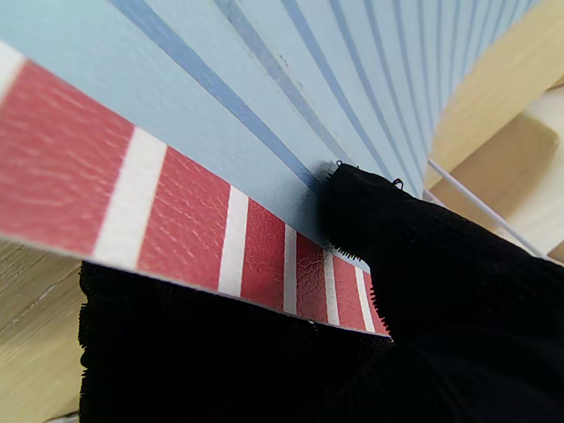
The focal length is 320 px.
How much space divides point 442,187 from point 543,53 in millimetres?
194

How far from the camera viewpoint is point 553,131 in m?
0.45

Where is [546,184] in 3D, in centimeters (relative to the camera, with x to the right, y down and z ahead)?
(37.8, -3.9, 42.5)

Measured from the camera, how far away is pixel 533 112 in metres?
0.47

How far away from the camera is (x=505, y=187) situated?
17.29 inches

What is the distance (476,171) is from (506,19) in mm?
278

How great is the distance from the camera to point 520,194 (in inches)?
16.95

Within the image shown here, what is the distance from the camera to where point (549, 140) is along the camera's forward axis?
0.44m

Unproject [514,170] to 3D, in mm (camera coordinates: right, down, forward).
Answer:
(342, -61, 444)

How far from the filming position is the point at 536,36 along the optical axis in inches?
11.02

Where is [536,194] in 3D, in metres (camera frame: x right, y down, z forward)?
(0.362, -0.025, 0.425)

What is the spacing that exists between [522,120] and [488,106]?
0.587 feet

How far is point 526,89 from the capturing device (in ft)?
1.29

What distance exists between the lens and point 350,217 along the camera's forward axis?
99 millimetres

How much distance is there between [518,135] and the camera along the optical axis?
1.509ft
